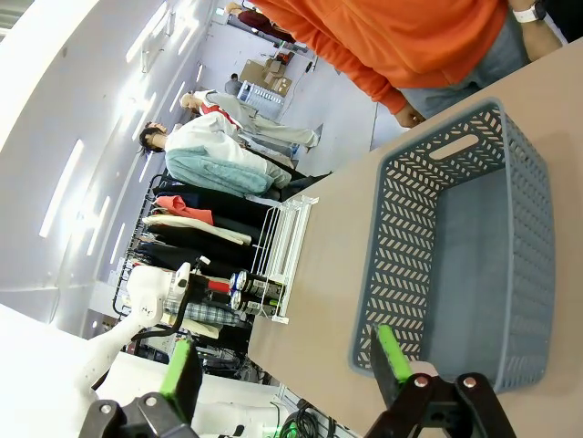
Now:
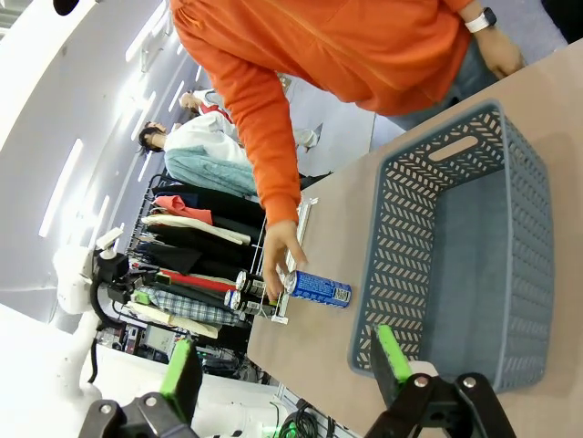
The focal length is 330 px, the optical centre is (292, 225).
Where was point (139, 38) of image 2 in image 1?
[140, 39]
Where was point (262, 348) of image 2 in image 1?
[263, 348]
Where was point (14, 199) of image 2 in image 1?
[14, 199]
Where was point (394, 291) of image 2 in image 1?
[395, 290]
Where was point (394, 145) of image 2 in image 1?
[395, 144]
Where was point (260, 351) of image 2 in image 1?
[260, 351]
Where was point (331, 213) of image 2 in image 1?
[331, 212]
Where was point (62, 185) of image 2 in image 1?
[63, 186]
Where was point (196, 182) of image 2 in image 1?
[196, 183]
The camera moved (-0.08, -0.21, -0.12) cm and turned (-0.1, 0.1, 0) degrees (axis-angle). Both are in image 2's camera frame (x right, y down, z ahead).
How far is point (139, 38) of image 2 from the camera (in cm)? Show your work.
Same point in image 1: (140, 39)
Lens distortion: too large to triangulate
Estimated depth ≈ 314.0 cm
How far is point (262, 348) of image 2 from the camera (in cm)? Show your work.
Same point in image 1: (263, 348)
Lens distortion: small
Without the rotation = (263, 348) rotated by (0.1, -0.1, 0) degrees = (262, 347)
Shift in y = 347 − 348 = -1 px, too small to triangulate
Estimated depth ≈ 107.9 cm
